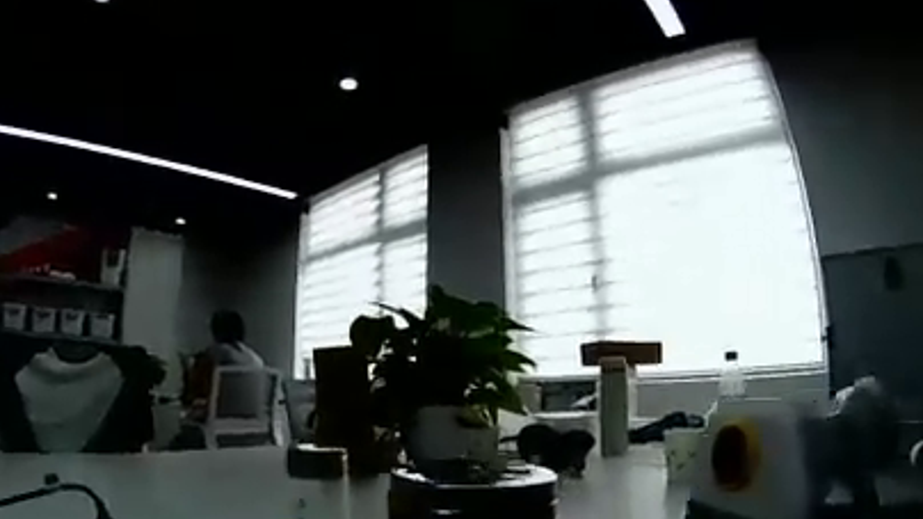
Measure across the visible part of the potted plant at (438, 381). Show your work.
Actual size ~ 31.9 cm
Edges: (370, 401), (526, 357)
Size in the image = sqrt((526 - 370)**2 + (401 - 357)**2) = 162 px
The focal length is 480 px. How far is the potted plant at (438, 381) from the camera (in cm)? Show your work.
Distance from the camera = focal length * actual size / size in the image = 480 * 31.9 / 162 = 94.5 cm
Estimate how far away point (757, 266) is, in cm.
194.1
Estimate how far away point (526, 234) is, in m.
2.793
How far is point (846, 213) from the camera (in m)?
1.605
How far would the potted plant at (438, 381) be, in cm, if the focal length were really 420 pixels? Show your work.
Distance from the camera = focal length * actual size / size in the image = 420 * 31.9 / 162 = 82.7 cm
